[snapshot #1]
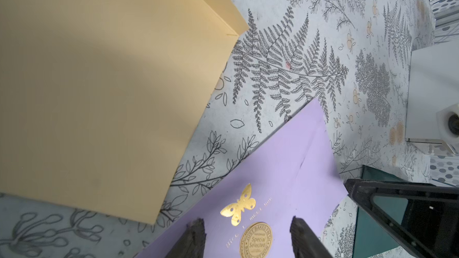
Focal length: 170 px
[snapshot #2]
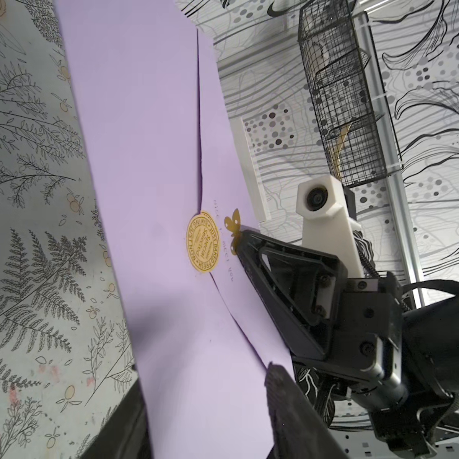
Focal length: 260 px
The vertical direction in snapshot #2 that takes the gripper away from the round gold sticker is down.
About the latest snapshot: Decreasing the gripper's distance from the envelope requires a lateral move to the left.
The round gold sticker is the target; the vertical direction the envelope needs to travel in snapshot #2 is down.
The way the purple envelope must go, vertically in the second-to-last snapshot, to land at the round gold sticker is down.
